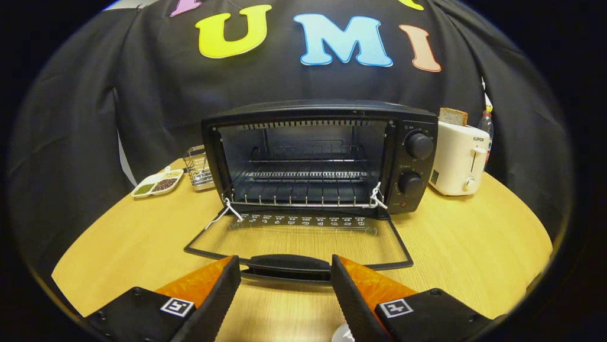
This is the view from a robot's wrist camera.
How much extra depth does the surface at (393, 222) have over the surface at (353, 248) (cm)? Digits only.

4

Let me know the depth of the surface at (241, 309). Answer in cm. Digits only.

15

Compute the norm of the vector from the divided dish at pixel (159, 183) to the toaster oven at pixel (315, 157). Answer in cm. Digits only.

45

